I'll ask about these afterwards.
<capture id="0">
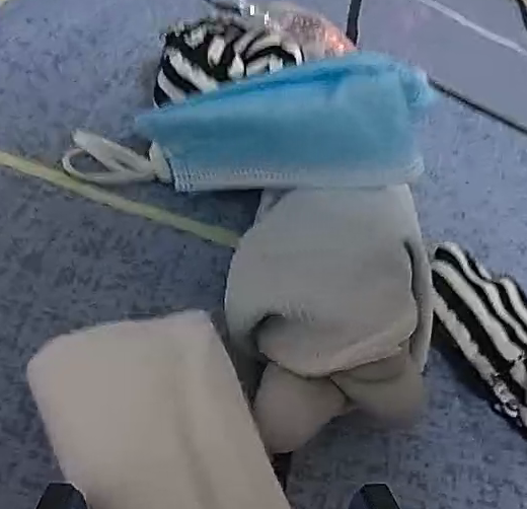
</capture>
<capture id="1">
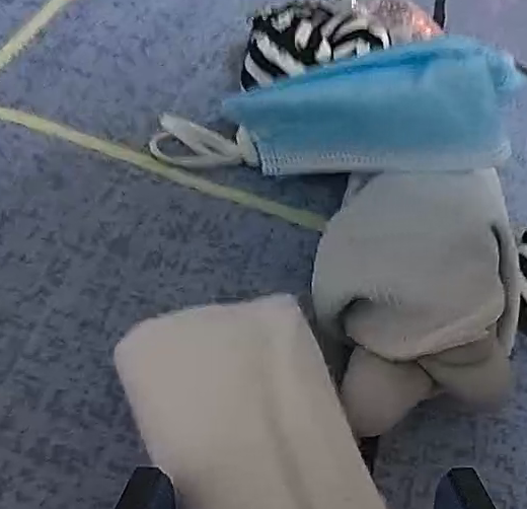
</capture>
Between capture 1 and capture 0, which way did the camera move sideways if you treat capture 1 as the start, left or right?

Right

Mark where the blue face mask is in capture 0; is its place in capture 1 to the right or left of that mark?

Right

